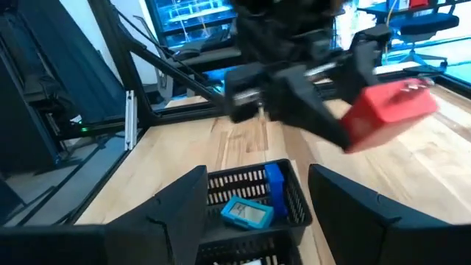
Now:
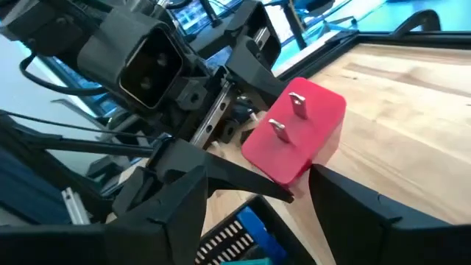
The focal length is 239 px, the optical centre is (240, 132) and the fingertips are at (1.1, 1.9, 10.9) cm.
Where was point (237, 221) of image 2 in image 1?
[263, 170]
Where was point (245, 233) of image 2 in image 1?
[265, 183]
